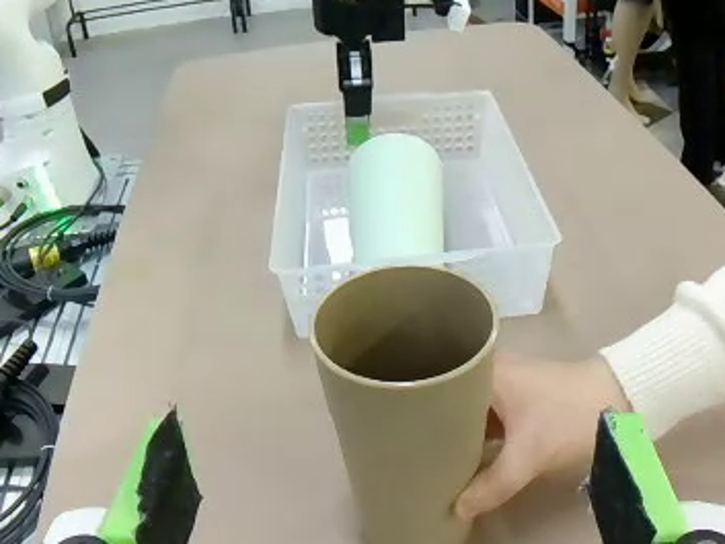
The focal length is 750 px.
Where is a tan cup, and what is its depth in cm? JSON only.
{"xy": [403, 335], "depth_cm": 38.7}
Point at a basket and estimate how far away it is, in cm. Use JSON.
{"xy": [485, 183], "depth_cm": 73.8}
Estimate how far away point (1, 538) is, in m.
0.55
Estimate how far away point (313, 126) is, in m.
0.75
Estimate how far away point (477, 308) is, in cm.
35.7
